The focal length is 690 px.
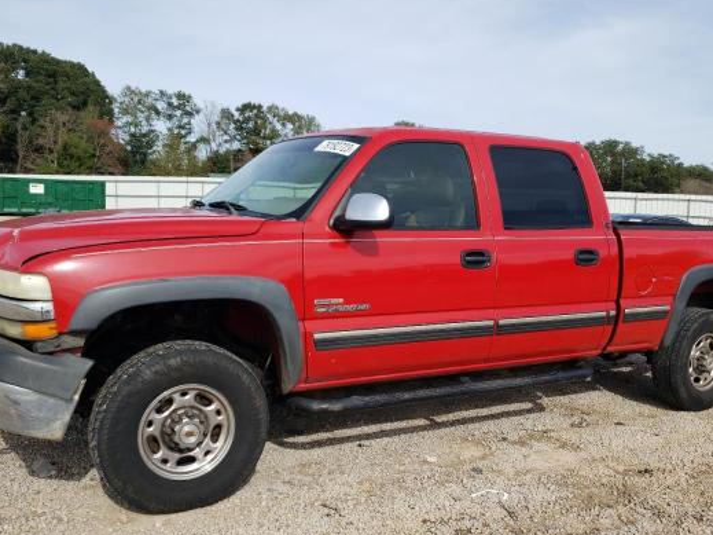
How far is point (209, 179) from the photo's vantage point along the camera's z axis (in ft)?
112

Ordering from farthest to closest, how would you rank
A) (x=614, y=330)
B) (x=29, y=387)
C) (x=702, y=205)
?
(x=702, y=205) → (x=614, y=330) → (x=29, y=387)

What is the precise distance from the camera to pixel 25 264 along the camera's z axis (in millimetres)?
2995

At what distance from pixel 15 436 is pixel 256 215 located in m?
2.02

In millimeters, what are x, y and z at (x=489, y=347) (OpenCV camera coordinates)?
(800, 478, 4098)

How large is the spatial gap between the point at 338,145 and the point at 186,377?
1.61 metres

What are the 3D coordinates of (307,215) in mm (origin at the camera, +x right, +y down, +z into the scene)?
(-255, -270, 3563)

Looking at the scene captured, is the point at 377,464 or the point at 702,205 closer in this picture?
the point at 377,464

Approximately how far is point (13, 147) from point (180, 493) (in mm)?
75015

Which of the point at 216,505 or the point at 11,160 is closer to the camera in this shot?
the point at 216,505

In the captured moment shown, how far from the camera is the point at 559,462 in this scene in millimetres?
4052

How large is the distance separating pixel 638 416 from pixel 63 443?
390cm

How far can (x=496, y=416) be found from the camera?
4.83 m

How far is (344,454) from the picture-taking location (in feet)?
13.3

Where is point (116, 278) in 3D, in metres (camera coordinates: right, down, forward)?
(-1.06, 0.05, 3.05)

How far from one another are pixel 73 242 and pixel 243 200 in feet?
4.10

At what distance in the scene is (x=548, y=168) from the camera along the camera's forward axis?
4508 mm

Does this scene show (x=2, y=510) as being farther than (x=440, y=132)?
No

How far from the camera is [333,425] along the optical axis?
4492 millimetres

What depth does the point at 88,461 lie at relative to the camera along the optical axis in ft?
12.7

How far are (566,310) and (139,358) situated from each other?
2.60 metres

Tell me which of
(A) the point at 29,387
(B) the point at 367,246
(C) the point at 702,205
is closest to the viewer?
(A) the point at 29,387

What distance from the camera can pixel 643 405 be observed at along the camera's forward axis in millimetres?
5272
